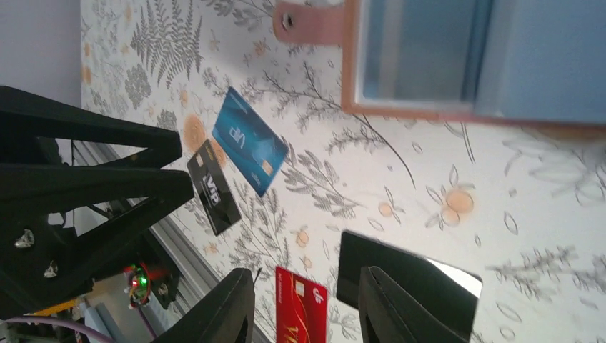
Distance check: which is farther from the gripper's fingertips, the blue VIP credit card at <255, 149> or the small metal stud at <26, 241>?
blue VIP credit card
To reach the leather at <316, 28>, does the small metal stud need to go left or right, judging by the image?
right
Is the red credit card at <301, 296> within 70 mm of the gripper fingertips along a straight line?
No.
